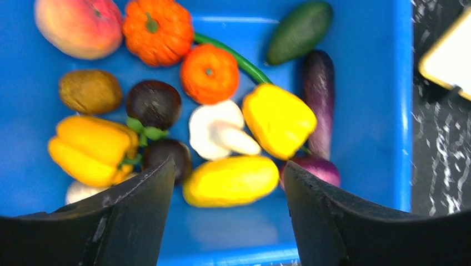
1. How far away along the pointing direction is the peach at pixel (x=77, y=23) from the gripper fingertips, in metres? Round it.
About 0.15 m
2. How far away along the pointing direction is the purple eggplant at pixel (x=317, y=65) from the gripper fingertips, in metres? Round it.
About 0.18 m
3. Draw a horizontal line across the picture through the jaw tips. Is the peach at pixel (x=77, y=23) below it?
No
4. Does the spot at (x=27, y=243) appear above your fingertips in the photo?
No
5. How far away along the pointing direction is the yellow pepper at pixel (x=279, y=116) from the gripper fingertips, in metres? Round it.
About 0.11 m
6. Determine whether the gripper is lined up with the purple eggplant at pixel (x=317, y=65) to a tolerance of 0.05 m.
No
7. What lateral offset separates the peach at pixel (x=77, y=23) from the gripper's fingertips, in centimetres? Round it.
Left by 15 cm
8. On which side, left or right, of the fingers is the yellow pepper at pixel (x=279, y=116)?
Right
